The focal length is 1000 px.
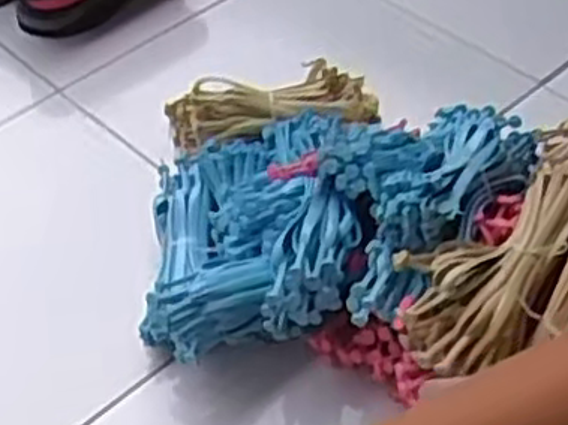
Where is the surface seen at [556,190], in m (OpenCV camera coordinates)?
(0.205, -0.016, 0.754)

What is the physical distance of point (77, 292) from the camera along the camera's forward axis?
112.5 centimetres

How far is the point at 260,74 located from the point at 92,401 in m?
0.515

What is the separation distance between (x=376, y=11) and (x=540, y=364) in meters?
1.185

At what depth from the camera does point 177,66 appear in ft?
4.177

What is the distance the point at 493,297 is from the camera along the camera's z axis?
720 mm

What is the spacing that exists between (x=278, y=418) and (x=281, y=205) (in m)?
0.200

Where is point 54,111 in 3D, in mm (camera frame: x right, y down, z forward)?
(-258, -114, 1129)

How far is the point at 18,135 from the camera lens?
3.453 ft

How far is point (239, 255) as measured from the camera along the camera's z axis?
865 mm

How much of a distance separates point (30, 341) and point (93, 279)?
102 millimetres

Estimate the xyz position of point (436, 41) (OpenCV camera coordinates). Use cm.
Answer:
(24.2, -27.2, 159.2)

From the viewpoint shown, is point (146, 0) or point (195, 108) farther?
point (146, 0)

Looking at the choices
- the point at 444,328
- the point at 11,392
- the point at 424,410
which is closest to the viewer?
the point at 424,410

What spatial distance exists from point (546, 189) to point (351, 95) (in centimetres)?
32.7

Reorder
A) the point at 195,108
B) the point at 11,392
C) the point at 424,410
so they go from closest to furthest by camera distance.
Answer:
the point at 424,410 < the point at 195,108 < the point at 11,392

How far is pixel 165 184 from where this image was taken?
0.977 metres

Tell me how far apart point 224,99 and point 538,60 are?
34.59 inches

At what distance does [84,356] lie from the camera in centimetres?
114.7

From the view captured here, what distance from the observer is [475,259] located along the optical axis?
2.427ft

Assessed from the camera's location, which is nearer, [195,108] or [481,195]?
[481,195]

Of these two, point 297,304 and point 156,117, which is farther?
point 156,117

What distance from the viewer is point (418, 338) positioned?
2.429 feet
